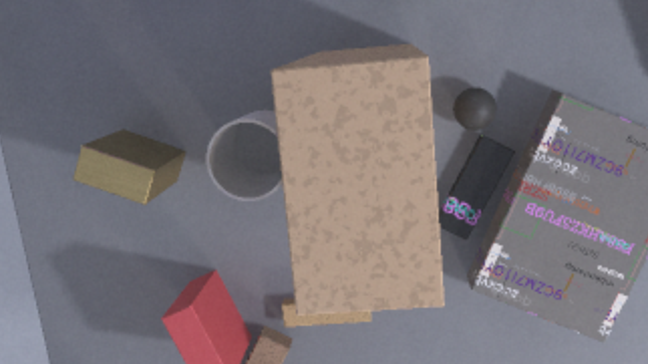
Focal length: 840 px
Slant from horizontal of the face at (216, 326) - 89°
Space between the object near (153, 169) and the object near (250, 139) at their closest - 3 cm
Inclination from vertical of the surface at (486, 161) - 90°
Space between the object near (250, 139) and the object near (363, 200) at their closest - 2 cm
